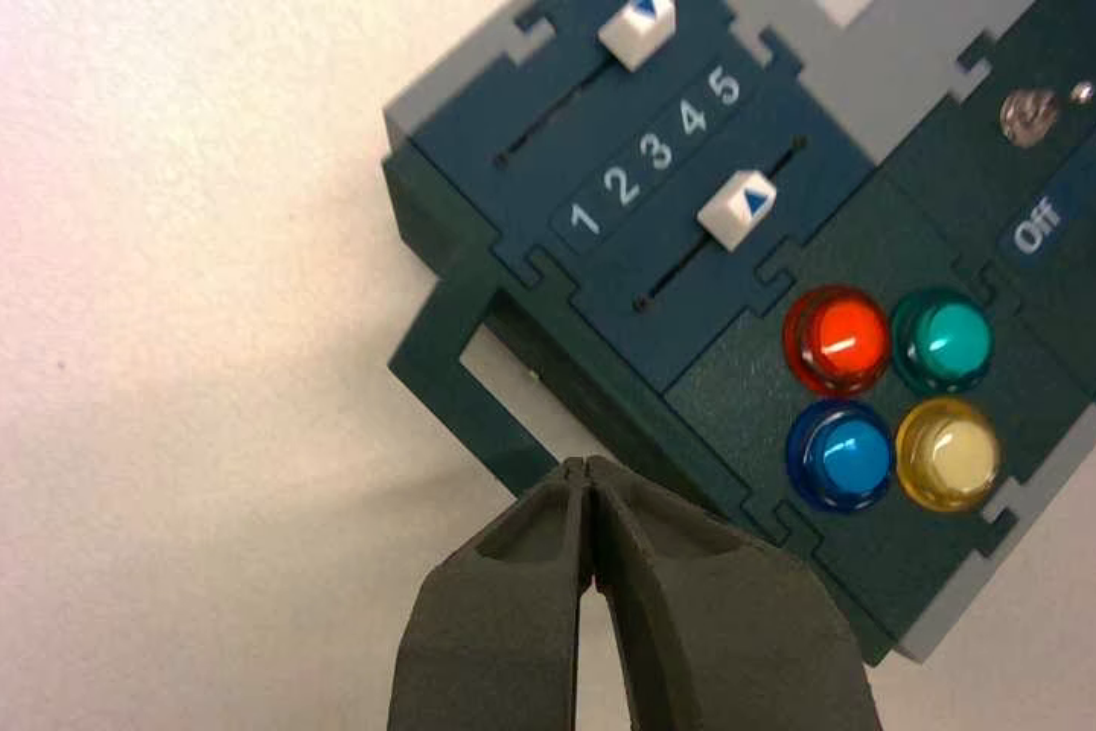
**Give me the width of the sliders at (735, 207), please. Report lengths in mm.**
14 mm

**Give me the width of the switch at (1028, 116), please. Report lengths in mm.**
19 mm

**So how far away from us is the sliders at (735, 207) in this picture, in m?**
0.177 m

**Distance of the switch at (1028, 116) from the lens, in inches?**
8.1 in

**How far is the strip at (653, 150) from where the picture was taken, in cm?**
19.1 cm

